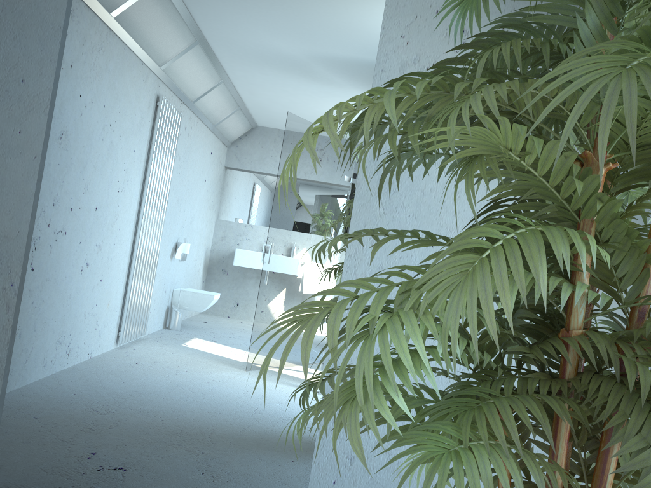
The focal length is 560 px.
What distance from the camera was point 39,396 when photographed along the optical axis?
1.96 metres

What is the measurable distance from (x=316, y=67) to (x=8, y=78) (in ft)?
3.54

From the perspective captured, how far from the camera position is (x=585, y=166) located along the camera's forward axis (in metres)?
0.81

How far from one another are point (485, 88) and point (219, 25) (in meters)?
1.51

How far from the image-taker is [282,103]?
1.97 metres

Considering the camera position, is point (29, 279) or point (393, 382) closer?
point (393, 382)

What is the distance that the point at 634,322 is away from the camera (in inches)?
32.0

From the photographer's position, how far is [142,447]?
76.6 inches

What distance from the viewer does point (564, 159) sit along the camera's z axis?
2.39 feet

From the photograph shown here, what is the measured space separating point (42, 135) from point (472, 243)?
1.76 metres

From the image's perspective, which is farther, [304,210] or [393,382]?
[304,210]

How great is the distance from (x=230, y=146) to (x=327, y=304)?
133 centimetres

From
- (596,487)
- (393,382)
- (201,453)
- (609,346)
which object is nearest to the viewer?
(393,382)

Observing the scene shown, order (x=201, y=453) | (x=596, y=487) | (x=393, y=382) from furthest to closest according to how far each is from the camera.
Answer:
(x=201, y=453) > (x=596, y=487) > (x=393, y=382)

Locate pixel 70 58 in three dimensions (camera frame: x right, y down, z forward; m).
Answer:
(-0.90, -0.65, 1.98)

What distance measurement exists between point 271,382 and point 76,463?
28.8 inches

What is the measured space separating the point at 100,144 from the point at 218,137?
1.36 feet

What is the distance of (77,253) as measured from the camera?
6.45ft

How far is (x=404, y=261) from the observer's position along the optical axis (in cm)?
193

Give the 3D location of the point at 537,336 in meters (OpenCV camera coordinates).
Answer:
(0.37, 0.16, 0.98)

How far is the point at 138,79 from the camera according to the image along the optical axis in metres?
1.98

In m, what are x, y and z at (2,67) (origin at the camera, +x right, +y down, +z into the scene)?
(-1.13, -0.62, 1.97)

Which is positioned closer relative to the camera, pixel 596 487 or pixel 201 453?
pixel 596 487
